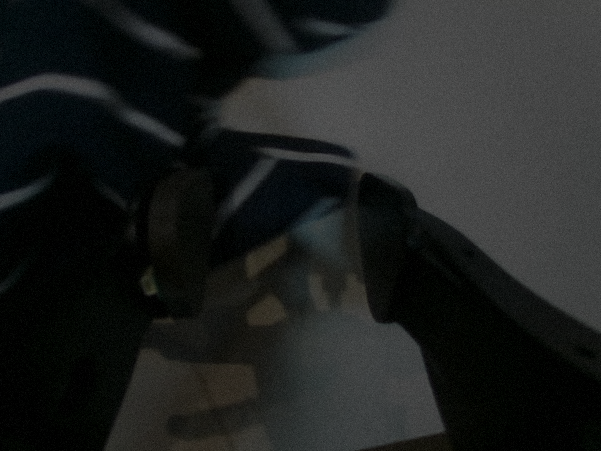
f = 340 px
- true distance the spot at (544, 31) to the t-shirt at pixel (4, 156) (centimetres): 20
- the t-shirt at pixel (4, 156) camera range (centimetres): 11
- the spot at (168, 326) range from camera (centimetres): 16
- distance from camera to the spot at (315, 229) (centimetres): 15
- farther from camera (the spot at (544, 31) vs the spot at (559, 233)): spot at (559, 233)
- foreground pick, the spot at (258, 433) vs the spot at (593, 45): spot at (593, 45)
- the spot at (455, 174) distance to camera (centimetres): 15
